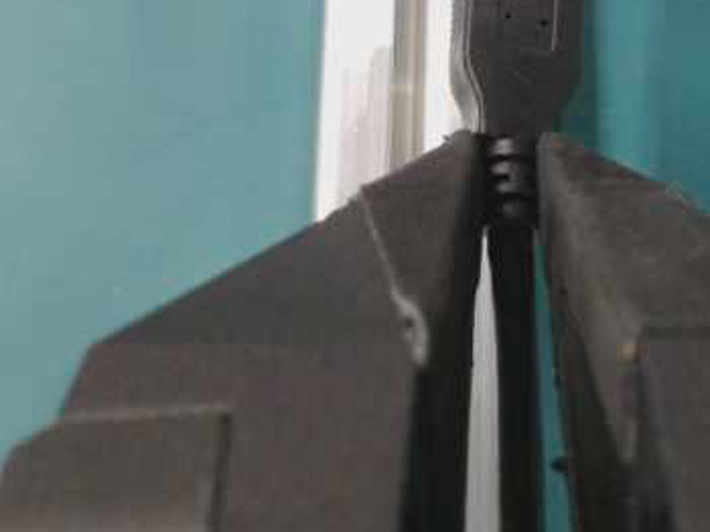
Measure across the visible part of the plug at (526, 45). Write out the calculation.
True size ≈ 1.6 cm
Opposite edges: (454, 43), (582, 48)
Size in pixels = √((582 − 454)² + (48 − 43)²) = 128 px
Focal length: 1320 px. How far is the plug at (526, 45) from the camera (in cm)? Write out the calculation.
Distance from the camera = focal length × true size ÷ size in pixels = 1320 × 1.6 ÷ 128 = 16.5 cm
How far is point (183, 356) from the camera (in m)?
0.080
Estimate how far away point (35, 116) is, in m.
0.218
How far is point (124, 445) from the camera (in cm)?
7.2
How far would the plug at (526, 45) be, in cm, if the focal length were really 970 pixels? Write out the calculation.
Distance from the camera = focal length × true size ÷ size in pixels = 970 × 1.6 ÷ 128 = 12.1 cm
